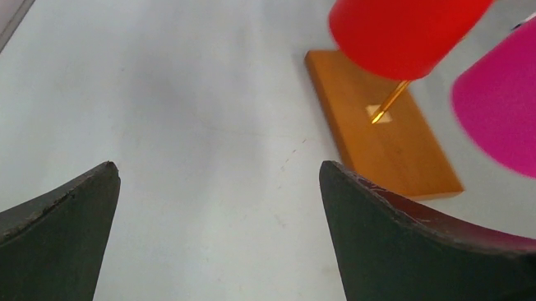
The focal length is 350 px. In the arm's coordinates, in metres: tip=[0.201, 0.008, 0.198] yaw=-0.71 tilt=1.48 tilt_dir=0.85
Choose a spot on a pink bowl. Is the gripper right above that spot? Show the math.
Pink bowl: pixel (510, 91)
Where the gripper would land: (188, 269)
Error right in the image ≈ 0.161 m
Error up in the image ≈ 0.052 m
Image right, in the arm's axes = (cos(yaw), sin(yaw)) = (cos(-0.71), sin(-0.71)) = (0.758, -0.652)
Image up, in the arm's axes = (-sin(yaw), cos(yaw)) = (0.652, 0.758)
Move = error right × image right + error up × image up = 0.161 × (0.758, -0.652) + 0.052 × (0.652, 0.758) = (0.156, -0.066) m
New position = tip + move = (0.201, 0.008) + (0.156, -0.066) = (0.357, -0.058) m
Distance to move = √(0.156² + (-0.066)²) = 0.169 m
Lined up (within 0.02 m)? 0.169 ≥ 0.02, so no
